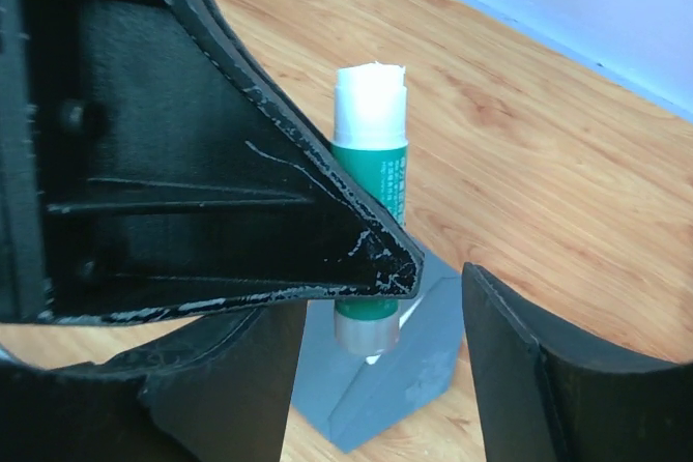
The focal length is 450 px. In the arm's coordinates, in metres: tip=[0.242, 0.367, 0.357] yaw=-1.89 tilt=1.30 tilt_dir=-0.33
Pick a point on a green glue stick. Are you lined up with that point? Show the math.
Green glue stick: pixel (369, 144)
Going straight down, the gripper lands at: (367, 276)
Error right in the image ≈ -0.001 m
Error up in the image ≈ 0.015 m
Image right, in the arm's axes = (cos(yaw), sin(yaw)) = (cos(-1.89), sin(-1.89)) = (-0.314, -0.949)
Image up, in the arm's axes = (-sin(yaw), cos(yaw)) = (0.949, -0.314)
Move = error right * image right + error up * image up = -0.001 * (-0.314, -0.949) + 0.015 * (0.949, -0.314) = (0.015, -0.004) m
Target = tip + move = (0.242, 0.367) + (0.015, -0.004) = (0.257, 0.363) m
Length of the move = sqrt(0.015^2 + (-0.004)^2) = 0.016 m
Lined up (within 0.02 m)? 0.016 < 0.02, so yes
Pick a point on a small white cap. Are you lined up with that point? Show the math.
Small white cap: pixel (366, 338)
Going straight down, the gripper lands at: (367, 276)
Error right in the image ≈ -0.001 m
Error up in the image ≈ -0.023 m
Image right, in the arm's axes = (cos(yaw), sin(yaw)) = (cos(-1.89), sin(-1.89)) = (-0.314, -0.949)
Image up, in the arm's axes = (-sin(yaw), cos(yaw)) = (0.949, -0.314)
Move = error right * image right + error up * image up = -0.001 * (-0.314, -0.949) + (-0.023) * (0.949, -0.314) = (-0.022, 0.008) m
Target = tip + move = (0.242, 0.367) + (-0.022, 0.008) = (0.220, 0.375) m
Length of the move = sqrt((-0.022)^2 + 0.008^2) = 0.023 m
Lined up (within 0.02 m)? 0.023 >= 0.02, so no
